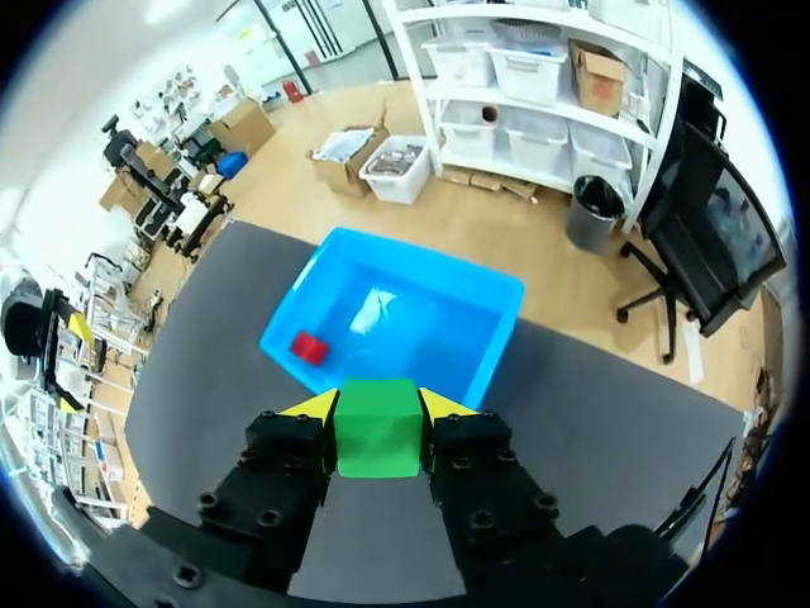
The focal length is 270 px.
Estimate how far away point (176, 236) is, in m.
2.164
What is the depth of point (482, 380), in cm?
18.7
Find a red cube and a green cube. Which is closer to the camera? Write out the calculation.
Red cube: at (306, 346), depth ≈ 29.2 cm
Green cube: at (377, 437), depth ≈ 9.3 cm
Depths: 9.3 < 29.2
Closer to the camera: green cube
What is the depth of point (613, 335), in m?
0.814
